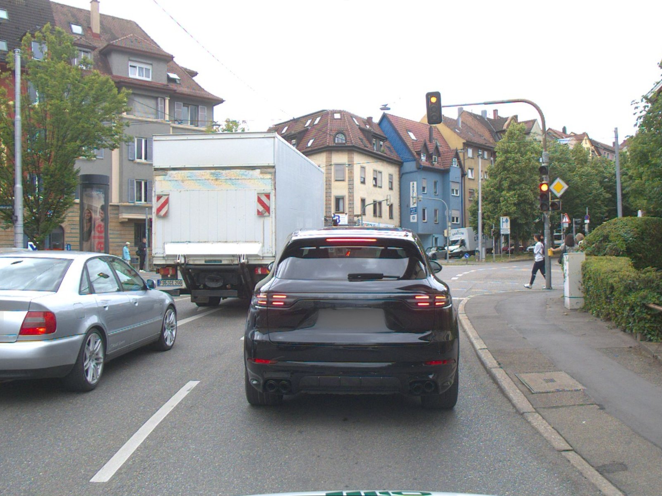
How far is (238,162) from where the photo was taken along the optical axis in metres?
13.3

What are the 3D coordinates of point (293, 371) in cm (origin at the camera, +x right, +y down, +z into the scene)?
(-31, 98, 556)

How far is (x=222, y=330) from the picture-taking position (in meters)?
11.6

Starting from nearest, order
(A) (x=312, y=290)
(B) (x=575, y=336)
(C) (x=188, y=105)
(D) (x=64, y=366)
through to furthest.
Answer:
(A) (x=312, y=290)
(D) (x=64, y=366)
(B) (x=575, y=336)
(C) (x=188, y=105)

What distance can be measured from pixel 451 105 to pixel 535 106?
3170mm

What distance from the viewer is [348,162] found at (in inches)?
2725

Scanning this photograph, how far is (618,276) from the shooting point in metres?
9.82

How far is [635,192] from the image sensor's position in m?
16.8

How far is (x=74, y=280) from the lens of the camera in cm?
681

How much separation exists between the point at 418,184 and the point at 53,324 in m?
73.1

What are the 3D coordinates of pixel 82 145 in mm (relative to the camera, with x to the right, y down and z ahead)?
(-10805, -4258, 29296)

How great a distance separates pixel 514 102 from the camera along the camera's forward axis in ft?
67.8

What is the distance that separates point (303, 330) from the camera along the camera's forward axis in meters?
5.59

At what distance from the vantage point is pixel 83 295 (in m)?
6.91

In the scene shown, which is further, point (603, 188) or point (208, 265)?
point (603, 188)

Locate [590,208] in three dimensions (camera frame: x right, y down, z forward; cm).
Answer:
(2677, -383, 6844)

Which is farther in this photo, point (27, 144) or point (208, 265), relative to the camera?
point (27, 144)

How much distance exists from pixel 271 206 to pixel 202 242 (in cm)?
156

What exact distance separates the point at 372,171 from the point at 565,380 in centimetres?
6686

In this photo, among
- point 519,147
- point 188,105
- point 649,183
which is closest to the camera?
point 649,183

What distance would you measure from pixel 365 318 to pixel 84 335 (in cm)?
290

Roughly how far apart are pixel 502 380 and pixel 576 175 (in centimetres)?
6538
